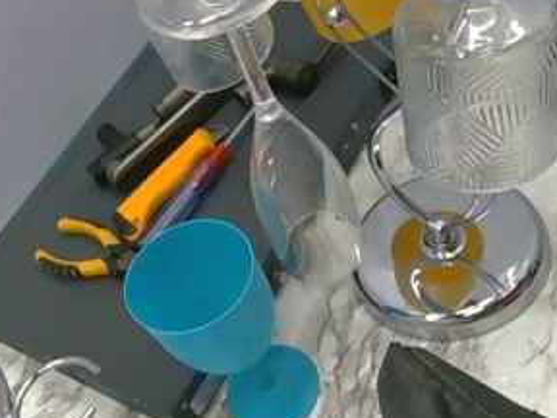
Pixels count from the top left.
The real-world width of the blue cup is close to 10.3 cm.
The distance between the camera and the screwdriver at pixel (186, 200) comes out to 65.5 cm.
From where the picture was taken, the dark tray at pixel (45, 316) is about 66.4 cm away.
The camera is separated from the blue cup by 51.4 cm.
